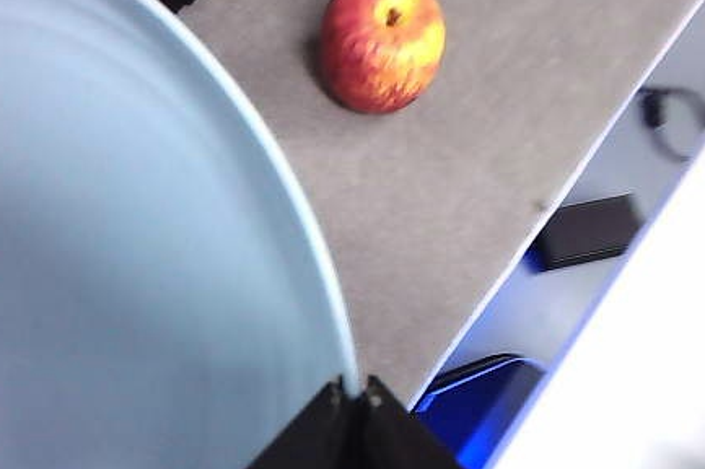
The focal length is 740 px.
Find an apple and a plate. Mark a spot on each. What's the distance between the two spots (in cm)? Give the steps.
Apple: pixel (383, 31), depth ≈ 39.4 cm
Plate: pixel (83, 300), depth ≈ 16.6 cm
Gap across the image ≈ 14.9 cm
Depth gap = 39.4 - 16.6 = 22.8 cm
Distance = √(gap across the image² + depth gap²) = √(14.9² + 22.8²) = 27.2 cm
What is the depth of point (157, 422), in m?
0.166
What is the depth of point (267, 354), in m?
0.151
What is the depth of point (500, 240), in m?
0.427
